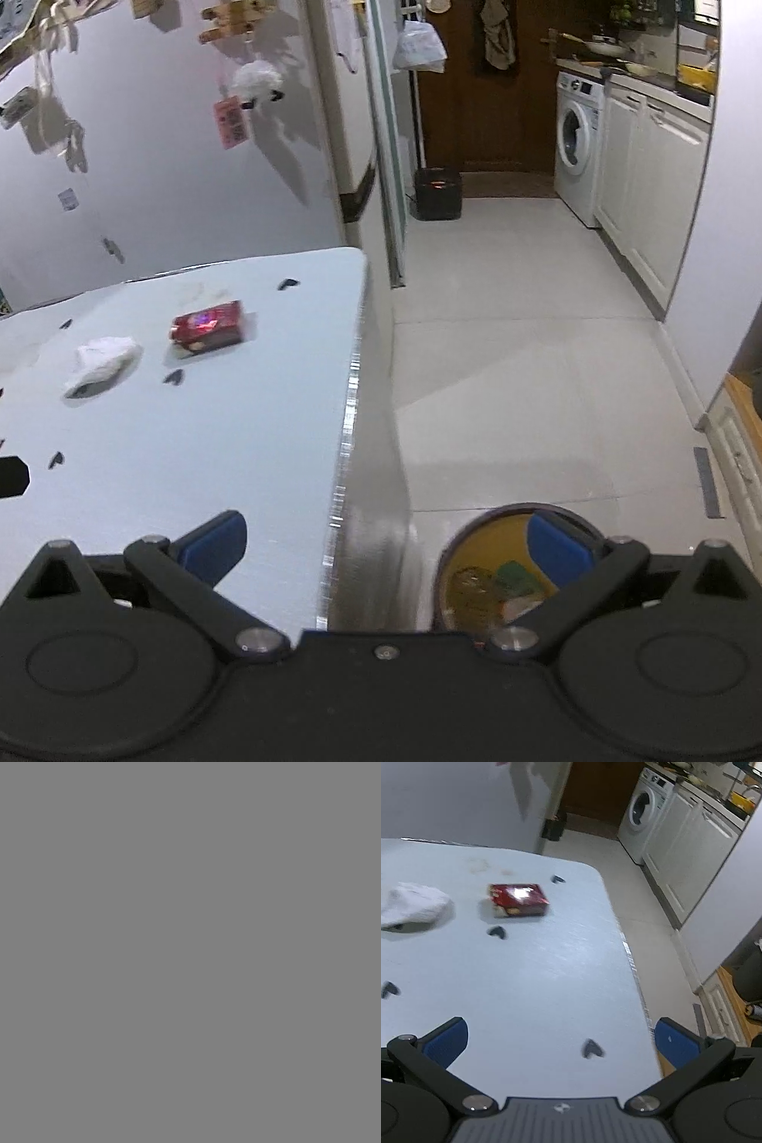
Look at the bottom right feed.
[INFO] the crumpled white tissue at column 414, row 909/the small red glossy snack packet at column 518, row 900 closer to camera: the crumpled white tissue
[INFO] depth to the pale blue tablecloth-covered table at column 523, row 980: 368 millimetres
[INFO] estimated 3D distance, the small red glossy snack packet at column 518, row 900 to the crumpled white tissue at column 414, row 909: 159 millimetres
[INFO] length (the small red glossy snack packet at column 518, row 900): 92 millimetres
